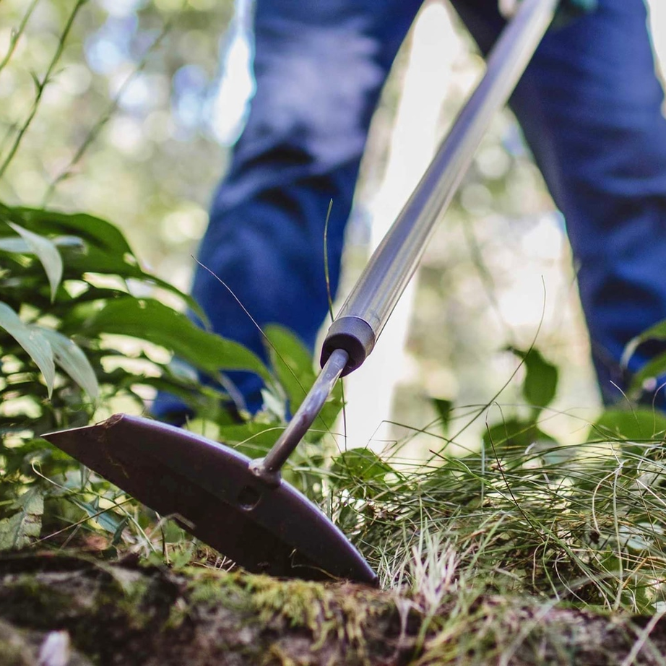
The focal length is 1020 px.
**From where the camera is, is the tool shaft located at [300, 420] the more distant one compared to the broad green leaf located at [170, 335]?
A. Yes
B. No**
B. No

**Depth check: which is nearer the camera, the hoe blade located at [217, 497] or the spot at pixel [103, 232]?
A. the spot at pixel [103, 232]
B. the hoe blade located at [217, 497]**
B. the hoe blade located at [217, 497]

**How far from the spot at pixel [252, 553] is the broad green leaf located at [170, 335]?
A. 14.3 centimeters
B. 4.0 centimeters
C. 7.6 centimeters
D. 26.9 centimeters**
D. 26.9 centimeters

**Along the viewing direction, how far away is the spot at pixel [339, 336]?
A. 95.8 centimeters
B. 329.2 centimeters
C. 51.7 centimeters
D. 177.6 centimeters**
C. 51.7 centimeters

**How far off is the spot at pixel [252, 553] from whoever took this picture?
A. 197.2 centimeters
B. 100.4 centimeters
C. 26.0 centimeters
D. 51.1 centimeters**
D. 51.1 centimeters

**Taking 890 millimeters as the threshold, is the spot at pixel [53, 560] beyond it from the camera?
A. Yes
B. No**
B. No

